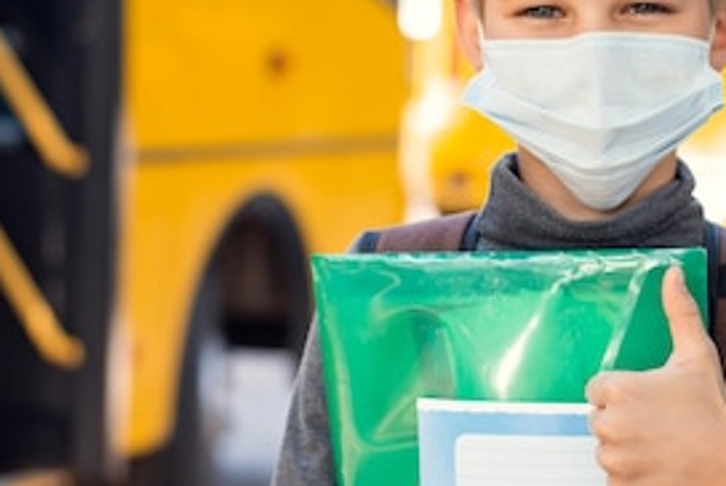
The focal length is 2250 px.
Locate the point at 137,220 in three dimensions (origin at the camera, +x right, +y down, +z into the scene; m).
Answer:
(-0.64, -0.06, 6.44)

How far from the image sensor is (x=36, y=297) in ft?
20.2

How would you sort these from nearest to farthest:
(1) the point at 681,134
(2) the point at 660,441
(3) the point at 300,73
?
(2) the point at 660,441 → (1) the point at 681,134 → (3) the point at 300,73

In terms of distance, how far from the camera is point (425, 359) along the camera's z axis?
1.79m

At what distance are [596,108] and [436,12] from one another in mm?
13094

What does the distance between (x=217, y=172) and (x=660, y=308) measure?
5.29m

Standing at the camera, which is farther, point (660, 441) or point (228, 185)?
point (228, 185)

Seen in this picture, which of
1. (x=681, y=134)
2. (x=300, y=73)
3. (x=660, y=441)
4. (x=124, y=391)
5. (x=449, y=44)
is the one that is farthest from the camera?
(x=449, y=44)

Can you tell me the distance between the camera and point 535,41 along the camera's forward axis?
1942mm

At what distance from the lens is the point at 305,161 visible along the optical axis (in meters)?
7.68

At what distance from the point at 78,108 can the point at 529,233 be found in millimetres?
4302

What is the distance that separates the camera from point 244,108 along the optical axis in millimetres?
7130

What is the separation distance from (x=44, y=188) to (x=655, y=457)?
185 inches

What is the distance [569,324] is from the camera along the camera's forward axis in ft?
5.74

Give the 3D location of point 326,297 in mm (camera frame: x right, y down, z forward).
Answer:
(-29, 44, 1800)

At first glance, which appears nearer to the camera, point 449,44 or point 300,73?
point 300,73

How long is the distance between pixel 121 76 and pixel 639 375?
463 centimetres

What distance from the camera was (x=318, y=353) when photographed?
191cm

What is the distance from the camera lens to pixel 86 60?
20.1ft

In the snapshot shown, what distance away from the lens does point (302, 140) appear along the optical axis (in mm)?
7648

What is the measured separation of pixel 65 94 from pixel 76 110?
2.1 inches

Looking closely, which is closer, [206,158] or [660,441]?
[660,441]

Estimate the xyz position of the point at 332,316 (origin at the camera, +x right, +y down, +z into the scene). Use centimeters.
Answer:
(-2, 6, 180)
